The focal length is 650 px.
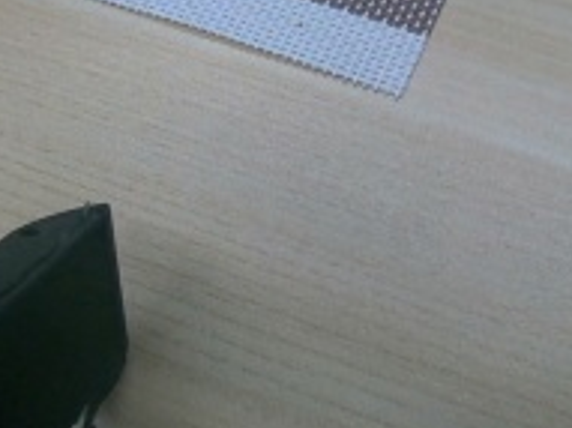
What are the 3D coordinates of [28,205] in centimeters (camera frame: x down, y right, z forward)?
(-0.2, -4.1, 11.3)

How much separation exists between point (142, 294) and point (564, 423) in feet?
0.212

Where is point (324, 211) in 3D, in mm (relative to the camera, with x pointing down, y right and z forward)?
(-1, 7, 106)

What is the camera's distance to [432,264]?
100mm

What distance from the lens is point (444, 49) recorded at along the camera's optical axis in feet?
0.382

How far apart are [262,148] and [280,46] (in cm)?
2.1

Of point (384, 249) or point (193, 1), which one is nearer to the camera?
point (384, 249)

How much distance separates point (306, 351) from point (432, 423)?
0.067ft

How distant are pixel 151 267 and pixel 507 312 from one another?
55 millimetres

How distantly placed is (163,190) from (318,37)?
0.040 m

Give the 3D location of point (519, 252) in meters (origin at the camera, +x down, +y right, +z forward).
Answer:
(0.006, 0.037, 0.099)

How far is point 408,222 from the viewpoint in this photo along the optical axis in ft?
0.338

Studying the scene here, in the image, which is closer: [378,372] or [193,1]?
[378,372]

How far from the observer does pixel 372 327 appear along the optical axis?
0.097 m

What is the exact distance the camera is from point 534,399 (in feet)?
0.294

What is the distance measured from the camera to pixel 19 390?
0.067 m

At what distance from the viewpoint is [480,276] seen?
98mm

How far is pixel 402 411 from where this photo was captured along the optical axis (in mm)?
91

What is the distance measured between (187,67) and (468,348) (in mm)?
70

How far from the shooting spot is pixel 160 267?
105 mm
